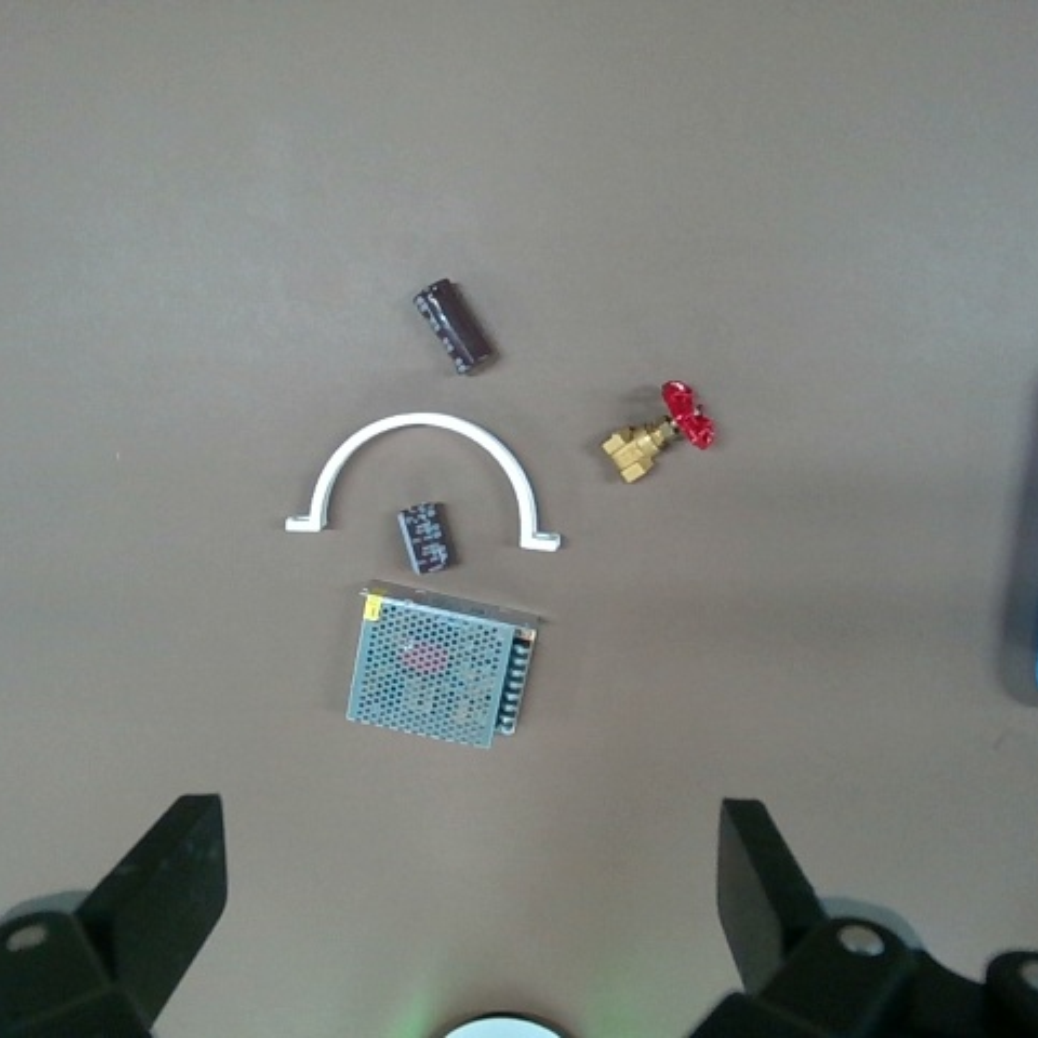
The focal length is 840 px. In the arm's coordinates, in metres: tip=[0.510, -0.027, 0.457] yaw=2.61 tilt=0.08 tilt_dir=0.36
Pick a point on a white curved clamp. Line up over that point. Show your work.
White curved clamp: at (533, 539)
Spot straight below the gripper: (541, 519)
Gap right in the picture ≈ -0.006 m
Gap up in the picture ≈ -0.012 m
Picture right, in the arm's axes = (cos(yaw), sin(yaw)) = (cos(2.61), sin(2.61)) = (-0.862, 0.507)
Picture up, in the arm's axes = (-sin(yaw), cos(yaw)) = (-0.507, -0.862)
Move = gap right * picture right + gap up * picture up = -0.006 * (-0.862, 0.507) + (-0.012) * (-0.507, -0.862) = (0.011, 0.007) m
Target = tip + move = (0.510, -0.027) + (0.011, 0.007) = (0.521, -0.020) m
Distance to move = sqrt(0.011^2 + 0.007^2) = 0.013 m
Already lined up (within 0.02 m)? 0.013 < 0.02, so yes
